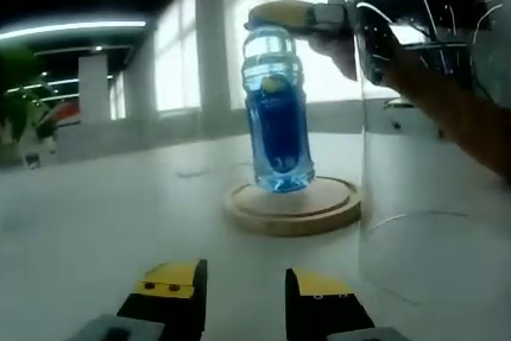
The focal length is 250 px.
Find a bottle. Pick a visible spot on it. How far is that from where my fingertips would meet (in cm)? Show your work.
Where the fingertips would meet: at (251, 253), depth ≈ 12.4 cm
Bottle: at (271, 69), depth ≈ 24.7 cm
Forward = object depth - fingertip depth = 24.7 - 12.4 = 12.3 cm
Right of the fingertips ≈ 1.8 cm
Down from the fingertips ≈ -14.0 cm
Distance = √(forward² + right² + down²) = √(12.3² + 1.8² + (-14.0)²) = 18.7 cm
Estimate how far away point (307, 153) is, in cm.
27.9
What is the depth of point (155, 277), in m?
0.091
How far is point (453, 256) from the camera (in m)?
0.146
